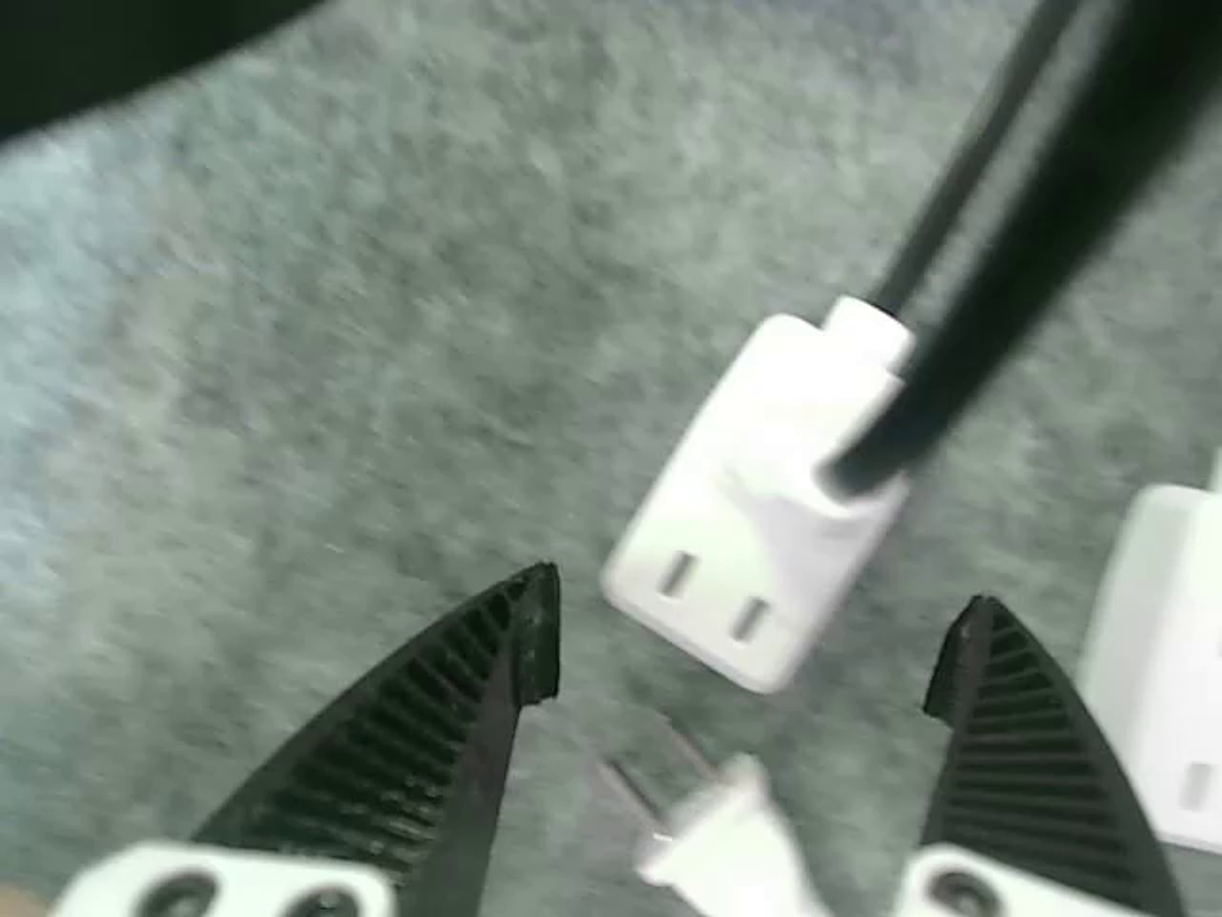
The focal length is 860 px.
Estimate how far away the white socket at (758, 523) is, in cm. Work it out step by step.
Physical size ≈ 6.4 cm
Edge pixels: (681, 647), (889, 317)
Size in the image = sqrt((889 - 681)^2 + (647 - 317)^2) = 390 px
Depth = focal length * physical size / size in the image = 860 * 6.4 / 390 = 14.1 cm
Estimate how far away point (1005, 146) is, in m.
0.134
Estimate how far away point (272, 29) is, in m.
0.146
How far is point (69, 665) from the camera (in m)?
0.163
